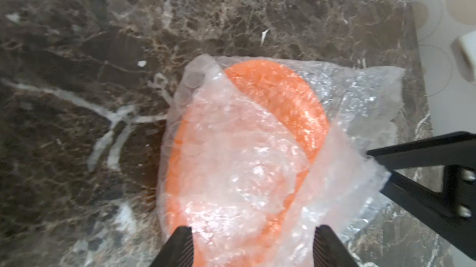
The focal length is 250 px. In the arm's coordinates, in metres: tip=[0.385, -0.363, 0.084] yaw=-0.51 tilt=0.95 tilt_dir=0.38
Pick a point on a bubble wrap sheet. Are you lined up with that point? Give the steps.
Bubble wrap sheet: at (245, 198)
Spot straight below the gripper: (189, 217)
Offset right in the picture ≈ 0.029 m
Offset up in the picture ≈ 0.007 m
Picture right, in the arm's axes = (cos(yaw), sin(yaw)) = (cos(-0.51), sin(-0.51)) = (0.873, -0.488)
Picture up, in the arm's axes = (-sin(yaw), cos(yaw)) = (0.488, 0.873)
Move = offset right × picture right + offset up × picture up = 0.029 × (0.873, -0.488) + 0.007 × (0.488, 0.873) = (0.029, -0.008) m
New position = tip + move = (0.385, -0.363) + (0.029, -0.008) = (0.414, -0.371) m
Distance to move = √(0.029² + (-0.008)²) = 0.030 m
Lined up (within 0.02 m)? 0.030 ≥ 0.02, so no
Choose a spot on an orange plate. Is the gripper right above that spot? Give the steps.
Orange plate: at (265, 80)
Spot straight below the gripper: (189, 217)
Offset right in the picture ≈ 0.046 m
Offset up in the picture ≈ 0.077 m
Picture right, in the arm's axes = (cos(yaw), sin(yaw)) = (cos(-0.51), sin(-0.51)) = (0.873, -0.488)
Picture up, in the arm's axes = (-sin(yaw), cos(yaw)) = (0.488, 0.873)
Move = offset right × picture right + offset up × picture up = 0.046 × (0.873, -0.488) + 0.077 × (0.488, 0.873) = (0.078, 0.045) m
New position = tip + move = (0.385, -0.363) + (0.078, 0.045) = (0.463, -0.318) m
Distance to move = √(0.078² + 0.045²) = 0.090 m
Lined up (within 0.02 m)? 0.090 ≥ 0.02, so no
